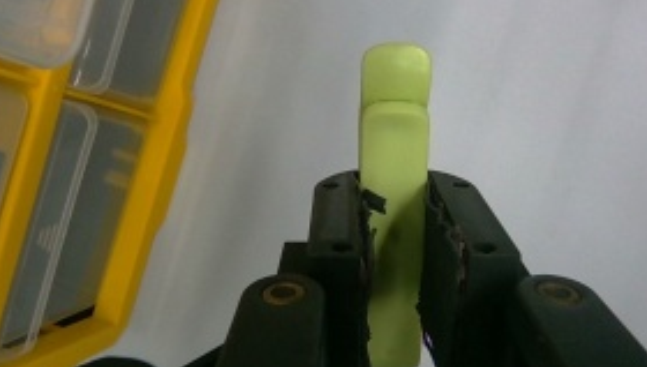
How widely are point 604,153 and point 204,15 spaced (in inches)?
9.46

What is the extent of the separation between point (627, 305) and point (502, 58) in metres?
0.156

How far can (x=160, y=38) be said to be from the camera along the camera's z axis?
10.88 inches

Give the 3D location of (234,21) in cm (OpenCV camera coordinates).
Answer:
(-5.4, -9.8, 31.0)

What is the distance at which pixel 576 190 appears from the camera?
277mm

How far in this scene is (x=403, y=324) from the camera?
92 mm

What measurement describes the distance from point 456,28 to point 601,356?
0.856ft

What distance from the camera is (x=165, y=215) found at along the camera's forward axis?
1.017 ft

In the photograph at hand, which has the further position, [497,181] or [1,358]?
[497,181]

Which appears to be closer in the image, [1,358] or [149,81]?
[1,358]

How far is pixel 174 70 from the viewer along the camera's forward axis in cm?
28.9

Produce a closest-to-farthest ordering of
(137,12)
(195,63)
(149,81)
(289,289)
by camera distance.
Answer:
(289,289) < (137,12) < (149,81) < (195,63)

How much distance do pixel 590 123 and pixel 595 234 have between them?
0.063m

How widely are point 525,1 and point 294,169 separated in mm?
164

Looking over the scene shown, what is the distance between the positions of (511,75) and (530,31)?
2.7cm

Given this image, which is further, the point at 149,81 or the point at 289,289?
the point at 149,81

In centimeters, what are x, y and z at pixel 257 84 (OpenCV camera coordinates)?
(-3.9, -6.0, 30.7)

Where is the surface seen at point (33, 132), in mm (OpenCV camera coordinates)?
(-114, -20, 201)

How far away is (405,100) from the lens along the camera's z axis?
8.2cm

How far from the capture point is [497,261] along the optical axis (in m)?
0.072

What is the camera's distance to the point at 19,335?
0.729 feet

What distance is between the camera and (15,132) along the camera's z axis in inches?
7.72

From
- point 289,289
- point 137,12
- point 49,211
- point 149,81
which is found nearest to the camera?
point 289,289
